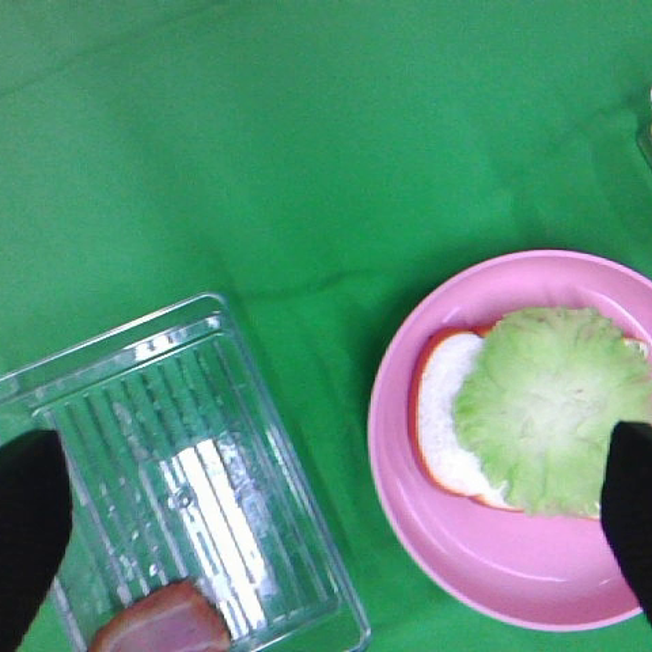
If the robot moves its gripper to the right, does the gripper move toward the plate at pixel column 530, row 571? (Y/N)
Y

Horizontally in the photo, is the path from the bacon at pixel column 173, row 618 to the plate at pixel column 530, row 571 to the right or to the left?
Right

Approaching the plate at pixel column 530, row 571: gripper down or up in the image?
Down

